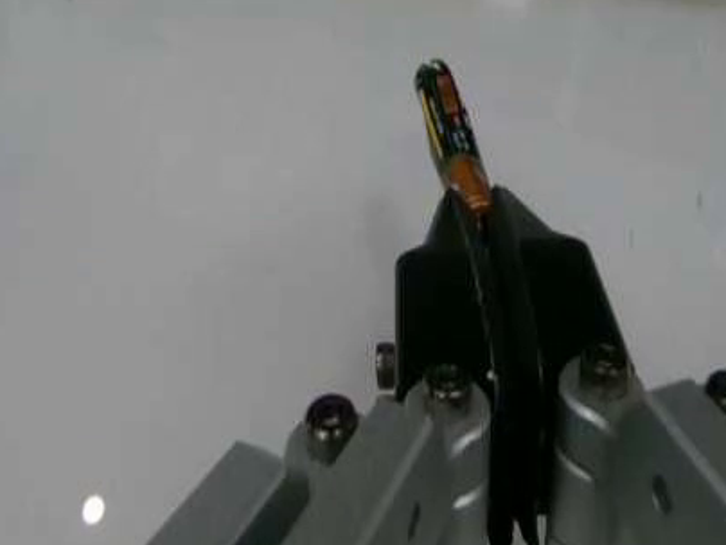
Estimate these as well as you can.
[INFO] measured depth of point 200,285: 0.169 m.
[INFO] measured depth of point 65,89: 0.226 m.
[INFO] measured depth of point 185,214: 0.184 m.
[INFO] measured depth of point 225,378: 0.151 m.
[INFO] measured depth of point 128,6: 0.258 m.
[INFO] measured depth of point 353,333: 0.156 m.
